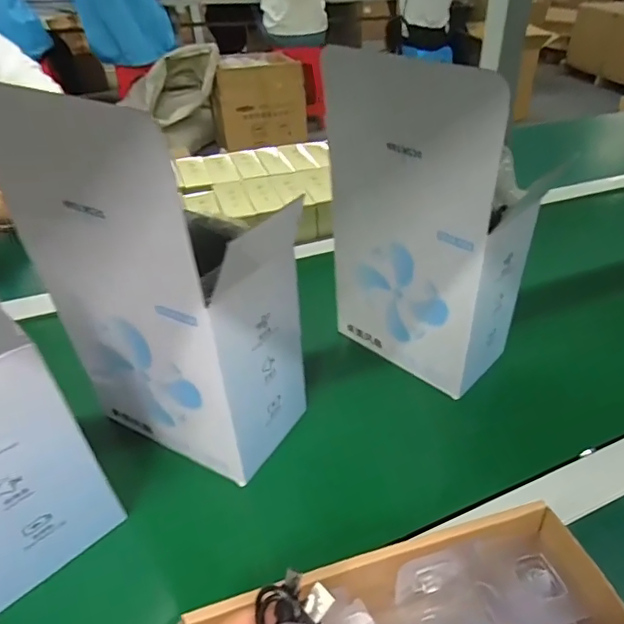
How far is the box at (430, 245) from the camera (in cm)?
44.8
